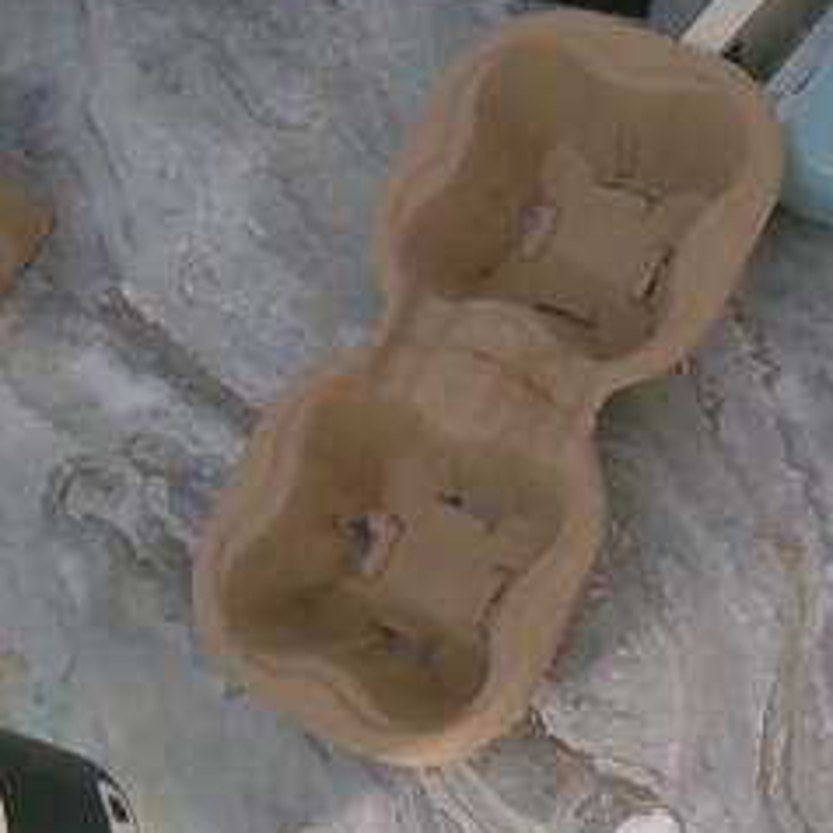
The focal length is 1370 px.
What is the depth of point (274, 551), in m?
0.385
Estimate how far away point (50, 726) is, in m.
0.427
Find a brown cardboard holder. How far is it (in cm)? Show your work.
Pixel: (411, 516)
Edge pixels: (312, 728), (657, 36)
Apparent size = √((657 − 312)² + (728 − 36)²) = 773 px
True size ≈ 21.2 cm
Depth = focal length × true size / apparent size = 1370 × 21.2 / 773 = 37.6 cm
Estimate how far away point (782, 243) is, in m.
0.404
